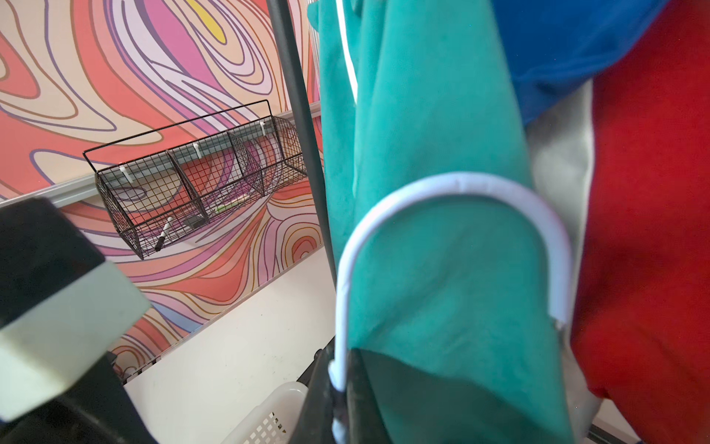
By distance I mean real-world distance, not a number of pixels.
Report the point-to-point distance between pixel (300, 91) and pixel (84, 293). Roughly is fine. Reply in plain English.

About 27 cm apart.

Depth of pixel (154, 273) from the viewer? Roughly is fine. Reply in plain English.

It's 58 cm away.

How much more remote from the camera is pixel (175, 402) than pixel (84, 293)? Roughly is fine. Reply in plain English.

Close to 41 cm.

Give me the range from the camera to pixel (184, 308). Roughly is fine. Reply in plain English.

About 65 cm from the camera.

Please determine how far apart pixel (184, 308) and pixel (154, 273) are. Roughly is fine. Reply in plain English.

12 cm

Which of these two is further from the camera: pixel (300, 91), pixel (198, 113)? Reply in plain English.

Pixel (198, 113), by depth.

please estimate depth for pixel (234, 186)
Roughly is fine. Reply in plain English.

Close to 60 cm.

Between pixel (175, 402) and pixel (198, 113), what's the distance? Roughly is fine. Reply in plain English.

Roughly 55 cm.

